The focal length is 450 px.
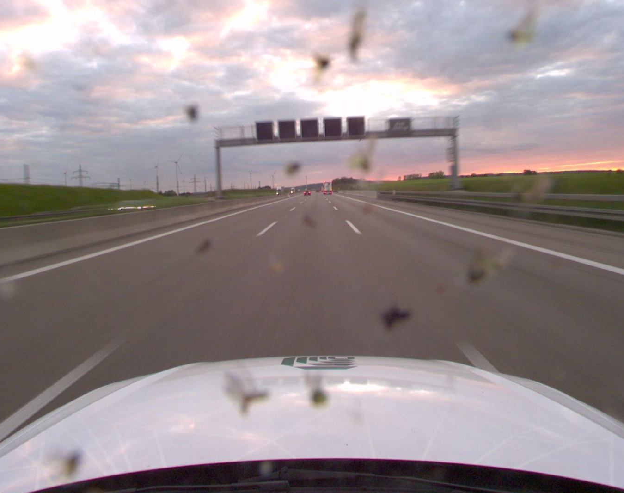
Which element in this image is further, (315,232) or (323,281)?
(315,232)

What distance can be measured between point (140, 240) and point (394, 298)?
1208 centimetres

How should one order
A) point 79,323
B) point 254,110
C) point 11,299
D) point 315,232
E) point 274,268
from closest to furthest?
point 79,323 < point 11,299 < point 274,268 < point 315,232 < point 254,110

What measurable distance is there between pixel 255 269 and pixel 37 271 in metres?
4.83

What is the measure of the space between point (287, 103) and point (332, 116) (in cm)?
373

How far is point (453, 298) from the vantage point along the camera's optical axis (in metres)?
6.57

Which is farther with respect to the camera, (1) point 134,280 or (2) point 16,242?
(2) point 16,242

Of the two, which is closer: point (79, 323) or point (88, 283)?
point (79, 323)

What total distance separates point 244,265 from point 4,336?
515cm

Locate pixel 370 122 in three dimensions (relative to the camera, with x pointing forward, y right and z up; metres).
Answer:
(35.31, 4.75, 9.92)

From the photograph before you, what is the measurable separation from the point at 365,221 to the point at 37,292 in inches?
667

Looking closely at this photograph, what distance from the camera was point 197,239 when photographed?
16.1 meters

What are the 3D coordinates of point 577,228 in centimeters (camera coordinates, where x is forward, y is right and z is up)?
(1567, 922, 66)

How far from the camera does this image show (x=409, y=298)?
6.67m

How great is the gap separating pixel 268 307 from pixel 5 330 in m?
3.18

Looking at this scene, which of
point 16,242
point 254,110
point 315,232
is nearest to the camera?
point 16,242

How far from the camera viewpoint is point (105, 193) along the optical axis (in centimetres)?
6582

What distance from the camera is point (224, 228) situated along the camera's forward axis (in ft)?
67.4

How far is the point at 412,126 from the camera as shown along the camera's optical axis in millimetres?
36451

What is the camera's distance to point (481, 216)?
78.1 feet

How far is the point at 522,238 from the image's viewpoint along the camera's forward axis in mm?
13823

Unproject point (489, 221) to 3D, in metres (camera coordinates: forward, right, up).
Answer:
(21.12, 8.35, 1.23)

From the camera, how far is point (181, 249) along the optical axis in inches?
520
